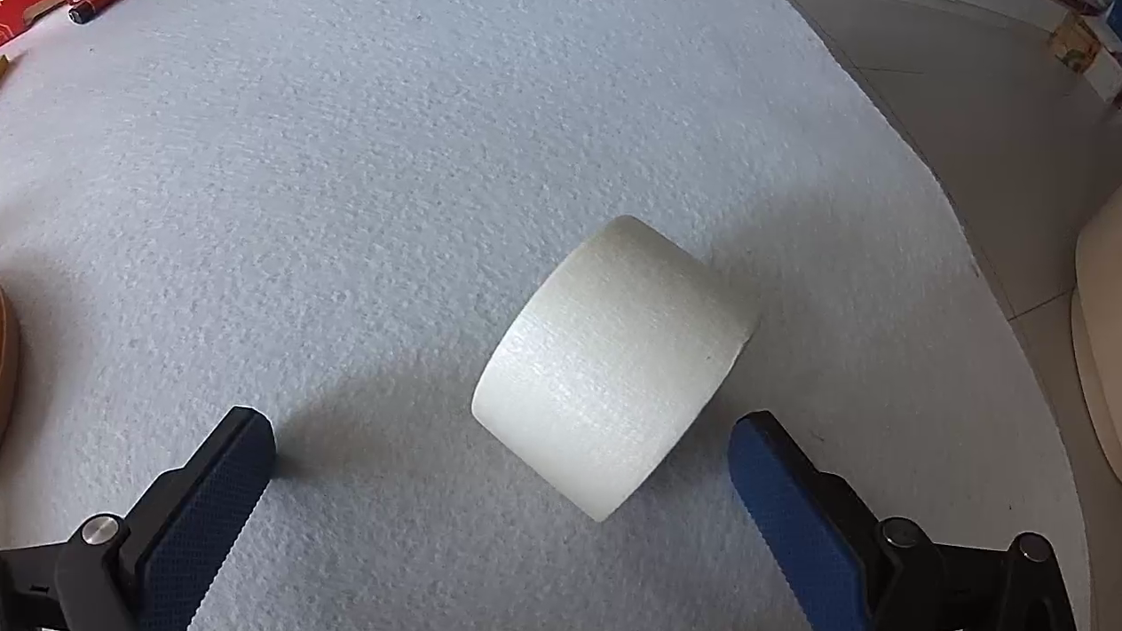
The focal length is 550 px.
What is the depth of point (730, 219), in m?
0.147
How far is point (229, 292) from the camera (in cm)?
13.2
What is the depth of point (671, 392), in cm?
7.4
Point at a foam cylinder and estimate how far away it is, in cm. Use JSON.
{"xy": [612, 365], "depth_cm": 7.6}
